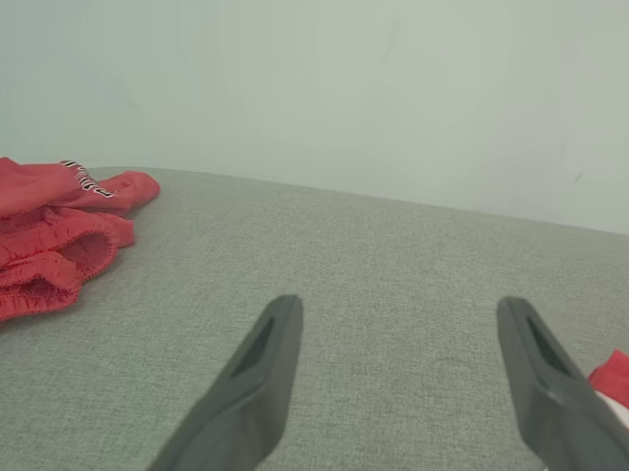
Estimate depth: the point at (509,87). (Unit: m)
Answer: 0.583 m
Depth check: is the point at (412,285) in front of the point at (456,65) from the camera's point of view?
Answer: Yes
Does the point at (598,316) sit beyond the 0.7 m mark from the camera?
Answer: No
I'm trying to figure out if the point at (249,189) or the point at (10,39) is closer to the camera. Which?
Answer: The point at (249,189)
Between the point at (412,285) and the point at (598,316), how far is it (m)?
Answer: 0.126 m
From where this photo was taken, how far away is the point at (243,181) (m)?
Answer: 0.494 m
